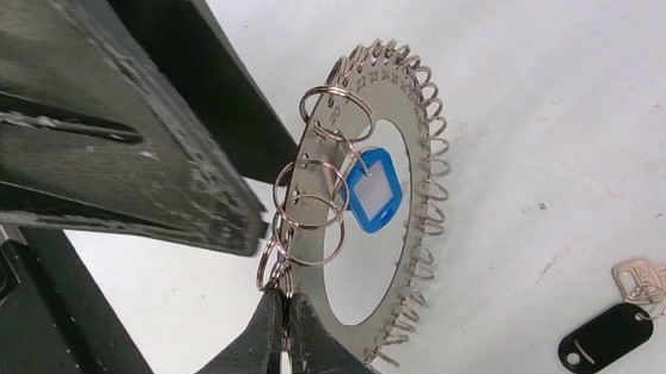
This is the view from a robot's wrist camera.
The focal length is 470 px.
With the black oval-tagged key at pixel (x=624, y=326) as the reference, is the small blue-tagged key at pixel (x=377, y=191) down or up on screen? up
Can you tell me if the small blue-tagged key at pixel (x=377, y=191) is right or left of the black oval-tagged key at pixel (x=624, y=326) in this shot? left
